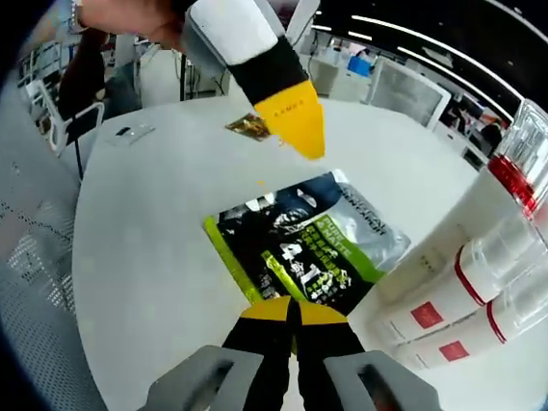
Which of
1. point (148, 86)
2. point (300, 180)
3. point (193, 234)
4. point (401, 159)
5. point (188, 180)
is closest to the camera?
point (193, 234)

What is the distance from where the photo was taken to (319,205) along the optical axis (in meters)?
0.18

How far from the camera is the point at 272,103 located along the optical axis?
7.4 centimetres

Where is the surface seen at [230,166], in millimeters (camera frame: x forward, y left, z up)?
(204, 45, 39)

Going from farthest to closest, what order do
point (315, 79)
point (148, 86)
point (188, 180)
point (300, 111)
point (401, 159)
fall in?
point (315, 79) → point (148, 86) → point (401, 159) → point (188, 180) → point (300, 111)

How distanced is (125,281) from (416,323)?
0.18 meters

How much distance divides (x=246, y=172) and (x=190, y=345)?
160mm

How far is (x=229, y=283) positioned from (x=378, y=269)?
0.11 metres

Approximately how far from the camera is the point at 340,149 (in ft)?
0.93

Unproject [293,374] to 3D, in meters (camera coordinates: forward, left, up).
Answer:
(0.085, -0.008, -0.096)

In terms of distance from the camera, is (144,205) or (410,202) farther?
(410,202)

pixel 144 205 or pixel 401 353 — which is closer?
pixel 401 353

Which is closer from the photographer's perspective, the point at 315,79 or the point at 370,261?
the point at 370,261

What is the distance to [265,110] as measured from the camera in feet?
0.25

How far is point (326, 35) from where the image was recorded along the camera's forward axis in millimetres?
3230

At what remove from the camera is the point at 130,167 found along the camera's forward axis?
0.18m

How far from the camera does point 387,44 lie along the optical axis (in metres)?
3.08

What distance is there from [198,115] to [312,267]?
281mm

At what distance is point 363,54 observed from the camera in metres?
3.20

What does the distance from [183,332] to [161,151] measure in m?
0.19

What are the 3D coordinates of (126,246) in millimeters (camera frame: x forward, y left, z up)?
(121, 111, -30)

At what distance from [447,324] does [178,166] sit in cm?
24.4

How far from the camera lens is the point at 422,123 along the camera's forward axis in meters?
0.83
